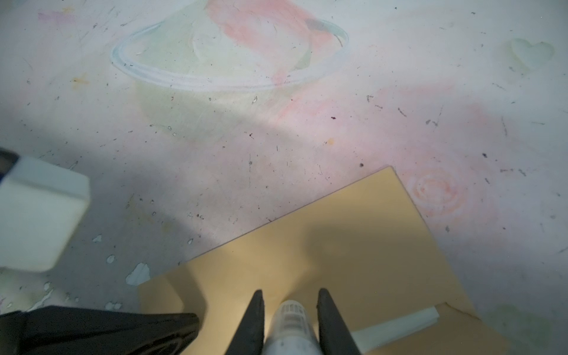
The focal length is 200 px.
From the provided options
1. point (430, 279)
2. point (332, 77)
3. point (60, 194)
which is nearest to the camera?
point (60, 194)

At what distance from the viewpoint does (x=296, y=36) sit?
0.711 ft

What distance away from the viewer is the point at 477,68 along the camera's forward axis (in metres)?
0.183

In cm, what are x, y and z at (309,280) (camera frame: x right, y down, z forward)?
(1.5, 6.5, 14.7)

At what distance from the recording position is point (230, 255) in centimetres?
15.8

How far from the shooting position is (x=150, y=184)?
0.185 metres

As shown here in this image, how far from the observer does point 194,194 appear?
0.580 ft

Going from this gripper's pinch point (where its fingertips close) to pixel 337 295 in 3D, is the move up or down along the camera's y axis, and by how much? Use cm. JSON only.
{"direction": "down", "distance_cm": 2.2}

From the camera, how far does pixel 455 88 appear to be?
179 mm

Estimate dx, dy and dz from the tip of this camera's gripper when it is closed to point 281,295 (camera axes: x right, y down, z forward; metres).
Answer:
(-0.005, 0.024, 0.051)

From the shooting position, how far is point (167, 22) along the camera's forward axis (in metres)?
0.246

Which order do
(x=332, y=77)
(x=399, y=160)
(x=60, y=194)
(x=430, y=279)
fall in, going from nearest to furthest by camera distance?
(x=60, y=194)
(x=430, y=279)
(x=399, y=160)
(x=332, y=77)

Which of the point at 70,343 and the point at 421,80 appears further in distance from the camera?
the point at 421,80

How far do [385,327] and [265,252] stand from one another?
0.310 ft

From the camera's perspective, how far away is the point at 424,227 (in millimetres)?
149

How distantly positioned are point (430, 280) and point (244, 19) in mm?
301

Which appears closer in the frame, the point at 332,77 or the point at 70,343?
the point at 70,343

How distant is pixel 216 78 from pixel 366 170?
17.7 centimetres

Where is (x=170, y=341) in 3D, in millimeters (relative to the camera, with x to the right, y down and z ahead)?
(-72, 89, 122)

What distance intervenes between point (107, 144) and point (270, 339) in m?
0.240

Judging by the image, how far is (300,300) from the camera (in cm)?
14.4

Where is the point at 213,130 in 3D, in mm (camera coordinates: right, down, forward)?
(-73, -50, 194)

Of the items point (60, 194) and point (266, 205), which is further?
point (266, 205)

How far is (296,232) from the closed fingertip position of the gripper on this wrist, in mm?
66

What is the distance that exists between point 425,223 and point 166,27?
339 millimetres

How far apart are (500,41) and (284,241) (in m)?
0.265

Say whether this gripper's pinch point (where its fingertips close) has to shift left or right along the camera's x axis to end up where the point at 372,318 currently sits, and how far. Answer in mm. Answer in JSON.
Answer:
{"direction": "right", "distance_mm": 58}
